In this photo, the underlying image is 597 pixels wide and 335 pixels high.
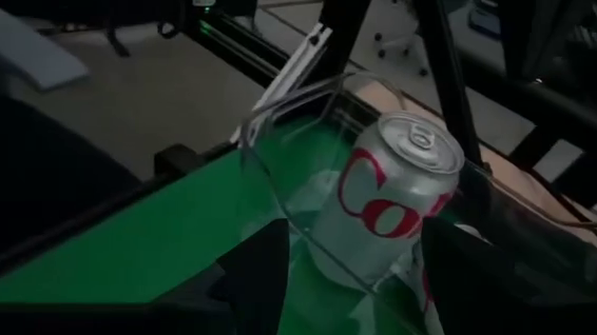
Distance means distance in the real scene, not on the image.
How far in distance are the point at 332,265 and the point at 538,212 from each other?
0.287 metres

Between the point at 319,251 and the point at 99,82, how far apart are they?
1.781m

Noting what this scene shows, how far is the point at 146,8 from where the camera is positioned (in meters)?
2.098

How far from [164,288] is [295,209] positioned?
0.120 meters

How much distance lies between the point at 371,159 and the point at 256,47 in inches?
13.55

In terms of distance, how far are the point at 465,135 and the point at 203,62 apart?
1963mm

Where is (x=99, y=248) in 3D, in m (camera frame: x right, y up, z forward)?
(-0.133, -0.054, 0.235)

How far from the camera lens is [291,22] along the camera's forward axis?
2.635m

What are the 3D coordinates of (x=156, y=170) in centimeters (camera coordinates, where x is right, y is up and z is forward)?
(-12.4, -0.2, 30.7)

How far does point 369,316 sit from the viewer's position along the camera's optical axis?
24.7cm

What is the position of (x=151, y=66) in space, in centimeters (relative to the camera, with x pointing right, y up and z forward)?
(-78.7, 53.9, 188.4)

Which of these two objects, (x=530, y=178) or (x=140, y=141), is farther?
(x=140, y=141)

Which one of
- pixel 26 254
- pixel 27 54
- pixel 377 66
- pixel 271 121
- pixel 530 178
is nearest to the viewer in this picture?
pixel 26 254

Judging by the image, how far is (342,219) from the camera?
21.3 cm

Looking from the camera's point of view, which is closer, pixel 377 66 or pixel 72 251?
pixel 72 251

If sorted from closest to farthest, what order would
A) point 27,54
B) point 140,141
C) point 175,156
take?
point 175,156 < point 27,54 < point 140,141

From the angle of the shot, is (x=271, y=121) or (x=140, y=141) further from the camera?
(x=140, y=141)

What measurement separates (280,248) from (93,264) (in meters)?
0.193

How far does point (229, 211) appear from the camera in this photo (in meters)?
0.284

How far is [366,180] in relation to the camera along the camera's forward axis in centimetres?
18.8

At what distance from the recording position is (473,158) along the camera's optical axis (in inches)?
12.83

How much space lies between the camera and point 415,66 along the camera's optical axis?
2.594m

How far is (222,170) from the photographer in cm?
31.3
